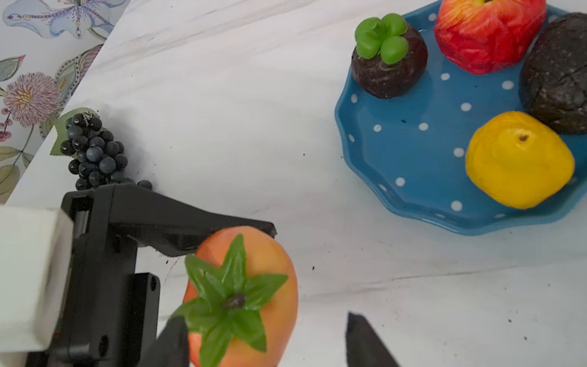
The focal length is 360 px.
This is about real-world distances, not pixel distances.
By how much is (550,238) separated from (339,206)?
5.84 inches

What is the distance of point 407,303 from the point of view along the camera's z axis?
0.930 feet

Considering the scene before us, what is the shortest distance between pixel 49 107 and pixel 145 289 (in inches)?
22.51

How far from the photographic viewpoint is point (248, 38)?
17.60 inches

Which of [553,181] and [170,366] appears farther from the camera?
[553,181]

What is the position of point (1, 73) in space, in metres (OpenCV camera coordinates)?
(-0.468, -0.163, 0.523)

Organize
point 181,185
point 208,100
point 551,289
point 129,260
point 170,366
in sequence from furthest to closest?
point 208,100
point 181,185
point 551,289
point 129,260
point 170,366

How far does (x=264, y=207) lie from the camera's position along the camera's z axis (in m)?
0.357

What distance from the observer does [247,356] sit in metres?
0.142

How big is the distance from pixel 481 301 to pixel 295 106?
8.94 inches

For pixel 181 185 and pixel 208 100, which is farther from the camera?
pixel 208 100

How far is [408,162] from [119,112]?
41.1 cm

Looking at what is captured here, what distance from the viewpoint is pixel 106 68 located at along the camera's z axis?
1.834ft

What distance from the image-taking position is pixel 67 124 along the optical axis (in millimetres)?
431

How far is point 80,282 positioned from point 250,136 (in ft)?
0.861

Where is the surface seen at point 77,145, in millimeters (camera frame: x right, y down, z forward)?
(-260, -43, 410)

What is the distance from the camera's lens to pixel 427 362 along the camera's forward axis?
0.879ft

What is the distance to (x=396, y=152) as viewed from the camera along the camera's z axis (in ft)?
1.025

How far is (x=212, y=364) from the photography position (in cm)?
13.2

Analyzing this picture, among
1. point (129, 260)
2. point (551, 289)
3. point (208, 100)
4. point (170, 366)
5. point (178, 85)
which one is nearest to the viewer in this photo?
point (170, 366)

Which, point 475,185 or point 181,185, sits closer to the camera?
point 475,185

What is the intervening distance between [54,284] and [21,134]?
631 mm

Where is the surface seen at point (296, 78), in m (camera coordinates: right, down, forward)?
(0.002, -0.111, 0.394)
